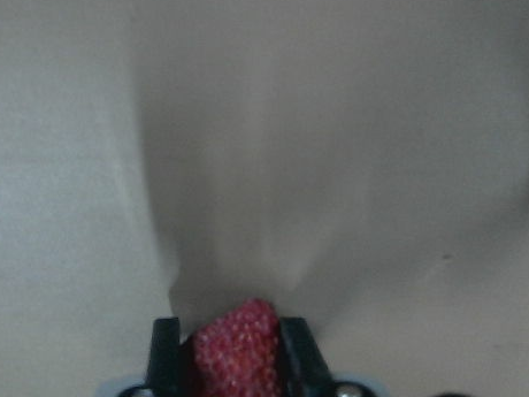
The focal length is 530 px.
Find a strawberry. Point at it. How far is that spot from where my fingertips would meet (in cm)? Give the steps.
Where the fingertips would meet: at (229, 351), depth ≈ 16.0 cm
Strawberry: at (235, 350), depth ≈ 14.1 cm
Ahead = object depth - fingertip depth = 14.1 - 16.0 = -1.9 cm
Right of the fingertips ≈ 0.0 cm
Down from the fingertips ≈ -0.7 cm
Straight-line distance = √(ahead² + right² + down²) = √((-1.9)² + 0.0² + (-0.7)²) = 2.0 cm
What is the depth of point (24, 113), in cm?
13.5
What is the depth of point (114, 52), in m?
0.129
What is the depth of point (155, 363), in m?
0.131
